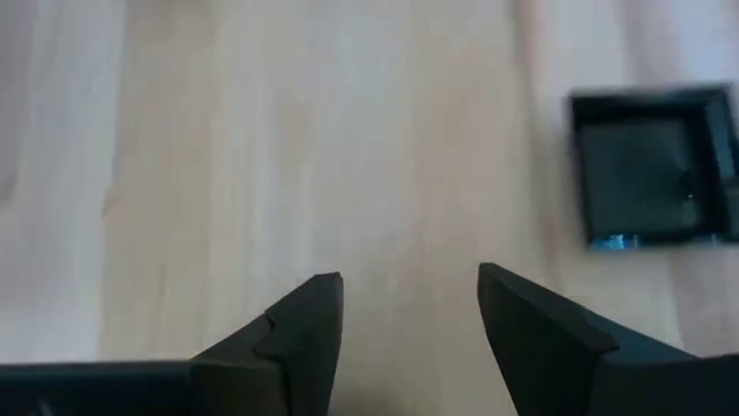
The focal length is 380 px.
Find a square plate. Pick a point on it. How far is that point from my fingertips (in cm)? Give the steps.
Where the fingertips would meet: at (407, 277), depth ≈ 11.0 cm
Square plate: at (652, 168), depth ≈ 14.3 cm
Ahead = object depth - fingertip depth = 14.3 - 11.0 = 3.3 cm
Right of the fingertips ≈ 9.8 cm
Down from the fingertips ≈ -3.6 cm
Total distance = √(ahead² + right² + down²) = √(3.3² + 9.8² + (-3.6)²) = 10.9 cm
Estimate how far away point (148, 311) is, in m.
0.15
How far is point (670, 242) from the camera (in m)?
0.14
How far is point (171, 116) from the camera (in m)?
0.17
